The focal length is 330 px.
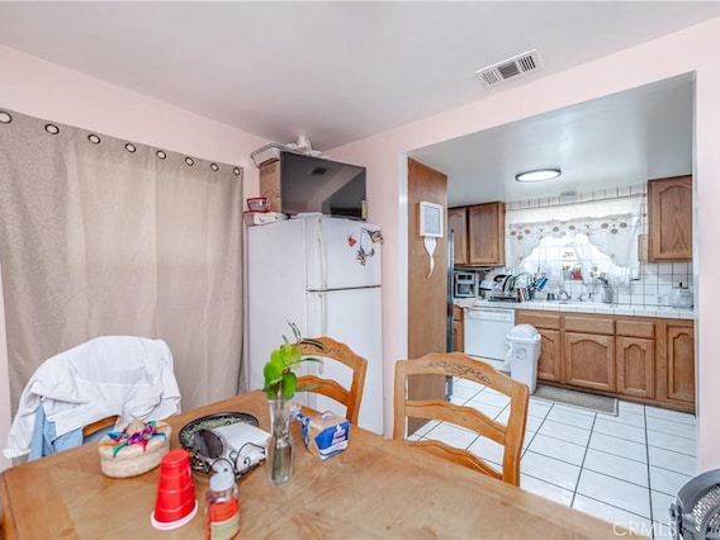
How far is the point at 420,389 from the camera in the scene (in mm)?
2668

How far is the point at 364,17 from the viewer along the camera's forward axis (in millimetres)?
1334

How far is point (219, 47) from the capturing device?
1.47 meters

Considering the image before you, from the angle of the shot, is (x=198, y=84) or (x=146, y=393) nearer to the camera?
(x=146, y=393)

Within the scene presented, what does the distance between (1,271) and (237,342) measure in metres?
1.29

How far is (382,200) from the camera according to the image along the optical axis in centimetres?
251

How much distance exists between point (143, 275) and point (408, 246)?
5.85ft

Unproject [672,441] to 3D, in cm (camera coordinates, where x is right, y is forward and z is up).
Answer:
(231, 260, -128)

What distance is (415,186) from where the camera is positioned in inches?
103

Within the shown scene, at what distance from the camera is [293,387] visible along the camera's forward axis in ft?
2.71

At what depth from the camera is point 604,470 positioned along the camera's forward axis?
7.25ft

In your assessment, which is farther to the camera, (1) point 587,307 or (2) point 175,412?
(1) point 587,307

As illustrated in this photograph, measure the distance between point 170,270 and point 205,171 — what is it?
0.70 meters

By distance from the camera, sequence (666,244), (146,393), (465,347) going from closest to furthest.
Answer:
(146,393)
(666,244)
(465,347)

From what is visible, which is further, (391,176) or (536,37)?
(391,176)

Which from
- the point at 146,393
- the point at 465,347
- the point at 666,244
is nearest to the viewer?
the point at 146,393

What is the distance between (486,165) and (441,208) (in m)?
0.49

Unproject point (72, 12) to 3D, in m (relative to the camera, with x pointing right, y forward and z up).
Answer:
(-1.13, 1.24, 1.01)

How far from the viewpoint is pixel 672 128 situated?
2.20 metres

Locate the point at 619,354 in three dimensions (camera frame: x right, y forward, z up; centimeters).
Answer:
(247, 331, -81)

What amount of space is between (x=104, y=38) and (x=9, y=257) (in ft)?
3.54

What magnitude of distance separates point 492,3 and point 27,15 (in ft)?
6.04

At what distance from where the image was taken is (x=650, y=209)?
134 inches
